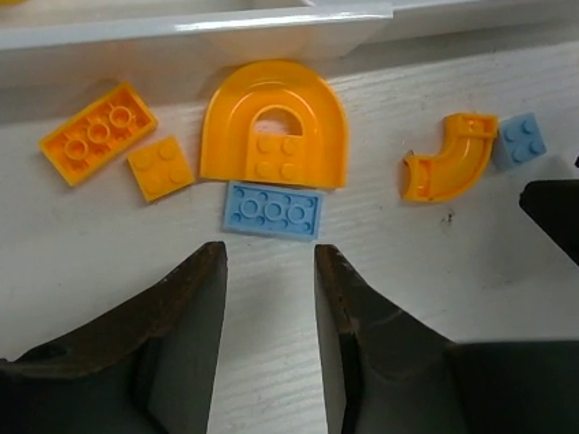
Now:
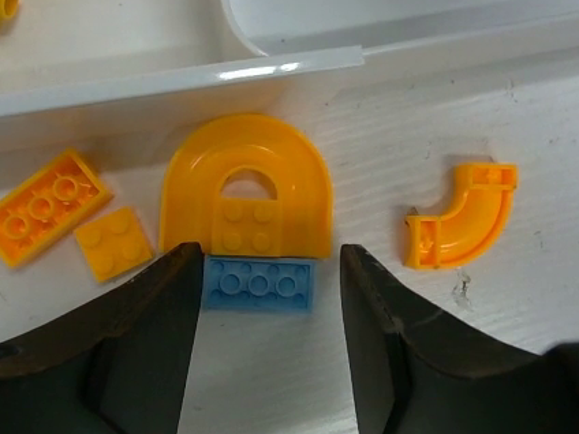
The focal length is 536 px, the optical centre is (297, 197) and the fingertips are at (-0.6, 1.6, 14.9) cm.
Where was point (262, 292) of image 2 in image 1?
[276, 218]
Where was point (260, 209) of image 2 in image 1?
[287, 143]
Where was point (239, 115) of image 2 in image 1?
[273, 60]
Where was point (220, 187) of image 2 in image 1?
[254, 123]
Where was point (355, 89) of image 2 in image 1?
[370, 45]
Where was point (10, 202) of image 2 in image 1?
[71, 127]
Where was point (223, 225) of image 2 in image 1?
[256, 155]
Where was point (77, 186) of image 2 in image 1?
[130, 115]
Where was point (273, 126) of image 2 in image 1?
[301, 72]
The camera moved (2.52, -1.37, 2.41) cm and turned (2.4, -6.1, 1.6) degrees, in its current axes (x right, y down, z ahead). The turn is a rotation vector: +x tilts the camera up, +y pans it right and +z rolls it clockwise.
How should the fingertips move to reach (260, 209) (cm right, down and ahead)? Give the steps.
Match in image 1: (287, 143)
Lens distortion: small
Corrected for the turn = (287, 143) rotated by (-2.4, 6.1, -1.6) degrees = (343, 165)
Parallax in x = 343 - 260 = 83 px
Pixels from centre = 343 - 297 = 46 px
Depth = (focal length · move right - pixels from centre · move ahead) / parallax = (536 · 2.52 - 46 · 2.41) / 83 = (1350.72 - 110.86) / 83 = 1239.86 / 83 = 14.9 cm
Right of the camera = (x - centre x) · depth / focal length = (260 - 297) · 14.9 / 536 = -1.0 cm
Down from the camera = (y - centre y) · depth / focal length = (209 - 197) · 14.9 / 536 = 0.3 cm
From the fingertips = (right, down, depth) - fingertips = (-1.0, 0.3, 14.9) - (-0.6, 1.6, 14.9) = (-0.4, -1.3, 0.0) cm
Between the fingers? maybe
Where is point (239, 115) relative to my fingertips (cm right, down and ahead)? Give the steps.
Match in image 1: (273, 60)
Lens distortion: small
Corrected for the turn = (273, 60) rotated by (-2.4, 6.1, -1.6) degrees = (327, 84)
Parallax in x = 327 - 239 = 88 px
Pixels from centre = 327 - 297 = 30 px
Depth = (focal length · move right - pixels from centre · move ahead) / parallax = (536 · 2.52 - 30 · 2.41) / 88 = (1350.72 - 72.3) / 88 = 1278.42 / 88 = 14.5 cm
Right of the camera = (x - centre x) · depth / focal length = (239 - 297) · 14.5 / 536 = -1.6 cm
Down from the camera = (y - centre y) · depth / focal length = (115 - 197) · 14.5 / 536 = -2.2 cm
From the fingertips = (right, down, depth) - fingertips = (-1.6, -2.2, 14.5) - (-0.6, 1.6, 14.9) = (-1.0, -3.8, -0.4) cm
Between the fingers? no
